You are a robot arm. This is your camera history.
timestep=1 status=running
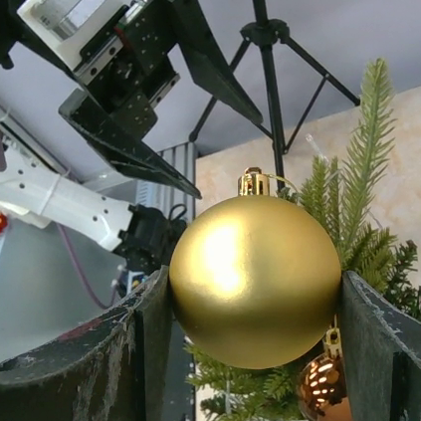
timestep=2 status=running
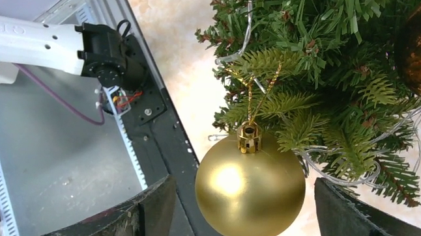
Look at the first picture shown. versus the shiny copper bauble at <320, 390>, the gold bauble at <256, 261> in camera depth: closer
